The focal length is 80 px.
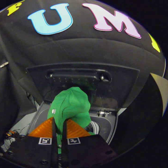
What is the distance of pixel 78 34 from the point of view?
1.224 ft

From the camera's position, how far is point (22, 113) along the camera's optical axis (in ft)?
3.058

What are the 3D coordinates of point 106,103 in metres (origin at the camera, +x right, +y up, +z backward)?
(0.088, -0.081, -0.273)

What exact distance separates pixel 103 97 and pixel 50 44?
0.496 meters

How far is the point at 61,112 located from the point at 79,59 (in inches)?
18.14

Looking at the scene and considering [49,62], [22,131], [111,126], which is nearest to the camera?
[111,126]

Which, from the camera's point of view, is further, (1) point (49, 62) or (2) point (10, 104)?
(2) point (10, 104)

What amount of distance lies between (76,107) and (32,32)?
618 mm

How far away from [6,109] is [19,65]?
2.639ft

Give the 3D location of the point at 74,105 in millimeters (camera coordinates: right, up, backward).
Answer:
(-16, -46, -141)

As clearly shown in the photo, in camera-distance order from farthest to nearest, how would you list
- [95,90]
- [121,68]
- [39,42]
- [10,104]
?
[10,104] > [39,42] > [95,90] > [121,68]

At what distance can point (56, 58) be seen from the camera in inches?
20.01

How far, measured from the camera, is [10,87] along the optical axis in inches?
24.14

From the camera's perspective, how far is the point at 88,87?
22.7 cm

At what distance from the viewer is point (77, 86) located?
9.16 inches

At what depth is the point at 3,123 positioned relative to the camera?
1.719ft

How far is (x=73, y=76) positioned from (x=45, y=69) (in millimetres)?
93

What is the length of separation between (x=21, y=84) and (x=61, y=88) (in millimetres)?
827

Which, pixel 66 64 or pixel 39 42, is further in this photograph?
pixel 39 42

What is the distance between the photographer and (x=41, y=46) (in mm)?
437

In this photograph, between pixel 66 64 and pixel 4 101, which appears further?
pixel 4 101

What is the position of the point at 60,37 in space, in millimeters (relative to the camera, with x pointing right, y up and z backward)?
(-120, 345, -392)

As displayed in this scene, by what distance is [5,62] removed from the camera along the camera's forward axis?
18.52 inches
